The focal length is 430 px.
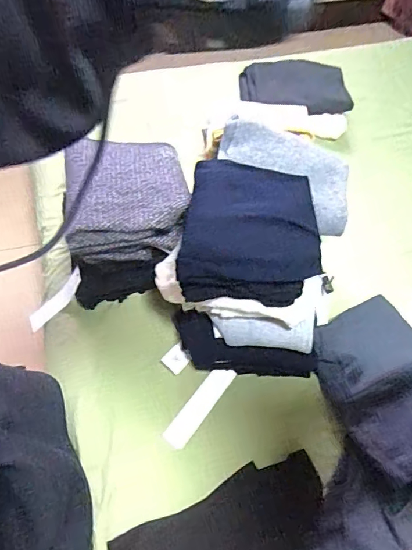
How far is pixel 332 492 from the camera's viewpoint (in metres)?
0.796

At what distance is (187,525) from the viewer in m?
0.745

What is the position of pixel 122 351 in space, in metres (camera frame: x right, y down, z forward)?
(-0.174, 0.161, 0.893)

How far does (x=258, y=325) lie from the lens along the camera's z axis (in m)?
0.809

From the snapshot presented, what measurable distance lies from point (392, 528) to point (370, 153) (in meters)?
0.888

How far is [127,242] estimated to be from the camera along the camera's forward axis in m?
0.830

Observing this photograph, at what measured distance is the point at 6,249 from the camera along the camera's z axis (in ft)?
4.627

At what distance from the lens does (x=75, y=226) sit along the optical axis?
789 millimetres

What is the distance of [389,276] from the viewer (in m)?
1.055

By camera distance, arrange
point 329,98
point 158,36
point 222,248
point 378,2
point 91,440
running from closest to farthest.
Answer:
point 158,36, point 222,248, point 91,440, point 329,98, point 378,2

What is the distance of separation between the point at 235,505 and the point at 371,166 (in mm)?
887

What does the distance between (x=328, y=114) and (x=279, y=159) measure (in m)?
0.431

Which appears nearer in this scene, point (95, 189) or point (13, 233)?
point (95, 189)

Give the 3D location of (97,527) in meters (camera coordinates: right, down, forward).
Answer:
(-0.196, 0.456, 0.741)

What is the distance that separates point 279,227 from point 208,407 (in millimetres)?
389

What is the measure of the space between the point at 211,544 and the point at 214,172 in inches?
25.82

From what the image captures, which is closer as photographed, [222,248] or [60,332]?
[222,248]

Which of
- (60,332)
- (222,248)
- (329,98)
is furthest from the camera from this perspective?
(329,98)

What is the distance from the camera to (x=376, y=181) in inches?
45.04

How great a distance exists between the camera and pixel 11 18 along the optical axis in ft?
0.587

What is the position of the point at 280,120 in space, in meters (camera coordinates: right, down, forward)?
(0.180, -0.371, 1.102)

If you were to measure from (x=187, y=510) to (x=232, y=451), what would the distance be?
13.7 centimetres

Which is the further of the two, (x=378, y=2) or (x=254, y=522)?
(x=378, y=2)
